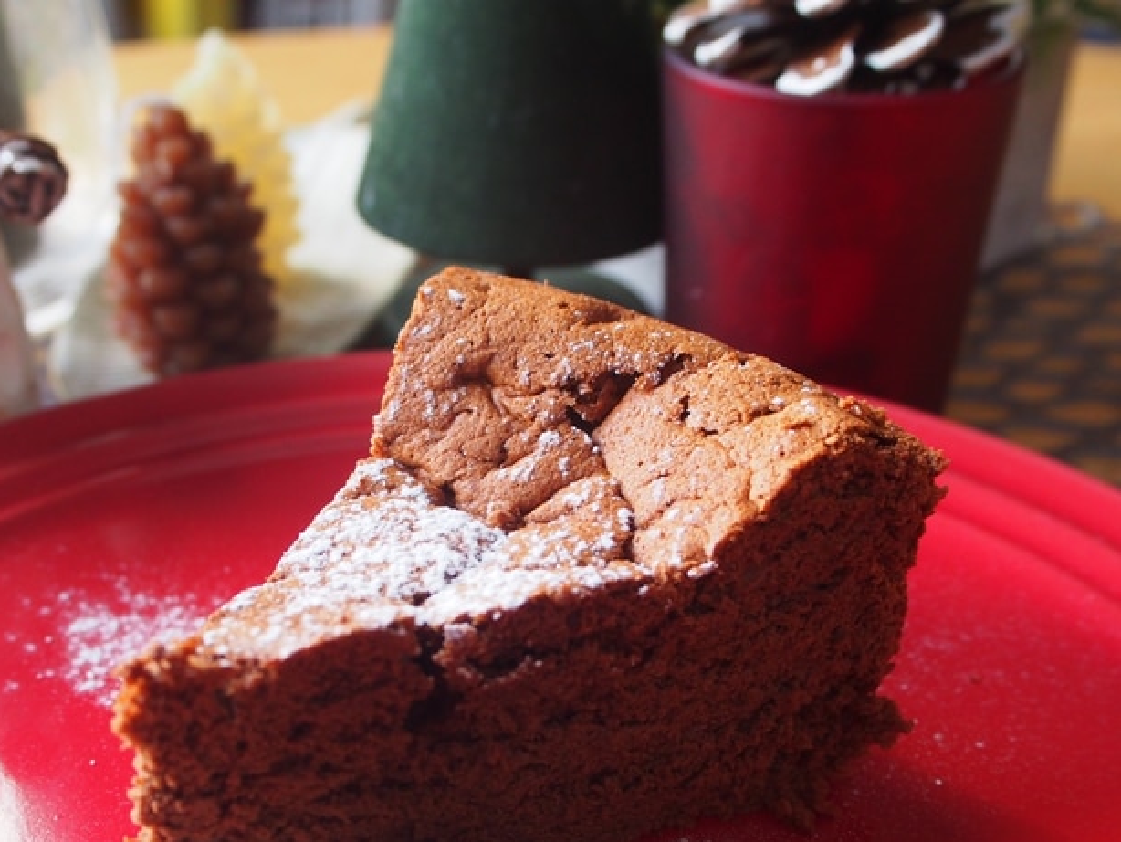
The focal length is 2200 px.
the red cup distance from viewpoint ... 31.5 centimeters
